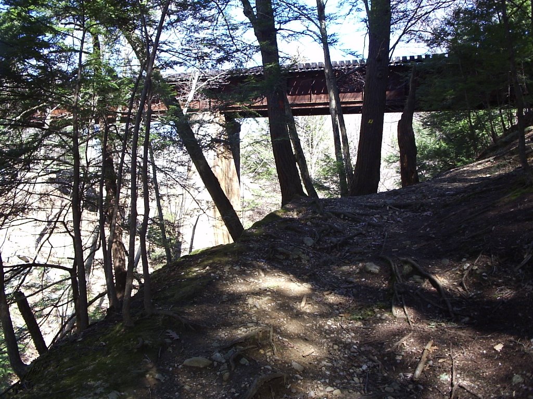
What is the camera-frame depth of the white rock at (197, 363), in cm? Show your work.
Opposite edges: (183, 361), (211, 363)
Physical span across the line of sight ≈ 23.1 cm
Apparent span = √((211 − 183)² + (363 − 361)²) = 28 px
Focal length ≈ 410 px
Depth = focal length × physical span ÷ apparent span = 410 × 23.1 ÷ 28 = 338.2 cm
